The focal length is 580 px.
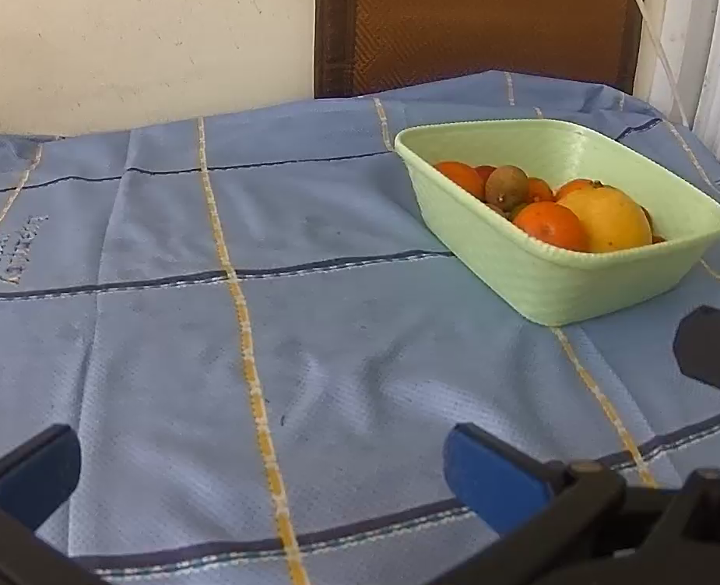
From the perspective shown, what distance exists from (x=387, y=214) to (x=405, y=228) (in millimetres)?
20

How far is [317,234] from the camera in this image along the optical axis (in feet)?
1.130

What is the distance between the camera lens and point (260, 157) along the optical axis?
45.0 cm

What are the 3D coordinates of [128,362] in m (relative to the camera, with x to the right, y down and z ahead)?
(-0.103, 0.032, 0.243)

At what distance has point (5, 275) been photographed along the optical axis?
0.947 feet

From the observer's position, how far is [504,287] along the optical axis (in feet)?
0.966

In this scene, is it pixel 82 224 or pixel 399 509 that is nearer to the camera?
pixel 399 509

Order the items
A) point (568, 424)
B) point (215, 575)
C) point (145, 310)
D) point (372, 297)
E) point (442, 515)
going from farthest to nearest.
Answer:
point (372, 297) > point (145, 310) > point (568, 424) > point (442, 515) > point (215, 575)

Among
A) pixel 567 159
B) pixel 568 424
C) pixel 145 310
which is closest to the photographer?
pixel 568 424

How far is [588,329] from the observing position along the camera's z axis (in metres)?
0.287

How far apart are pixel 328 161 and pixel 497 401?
26.7 cm

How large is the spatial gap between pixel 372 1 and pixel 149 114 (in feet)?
0.754

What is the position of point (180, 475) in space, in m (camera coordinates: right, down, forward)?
(-0.064, 0.067, 0.197)

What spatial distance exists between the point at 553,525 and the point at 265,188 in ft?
1.154

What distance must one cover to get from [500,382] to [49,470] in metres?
0.189

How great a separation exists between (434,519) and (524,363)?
0.096 meters

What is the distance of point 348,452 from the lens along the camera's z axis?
215 millimetres

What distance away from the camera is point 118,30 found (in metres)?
0.441

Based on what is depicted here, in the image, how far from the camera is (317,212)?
371 millimetres

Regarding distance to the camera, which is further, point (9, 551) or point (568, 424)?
point (568, 424)

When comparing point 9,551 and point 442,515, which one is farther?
point 442,515

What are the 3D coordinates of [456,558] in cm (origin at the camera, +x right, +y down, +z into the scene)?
(3.5, 9.0, 18.2)

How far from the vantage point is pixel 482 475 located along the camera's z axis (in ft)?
0.412
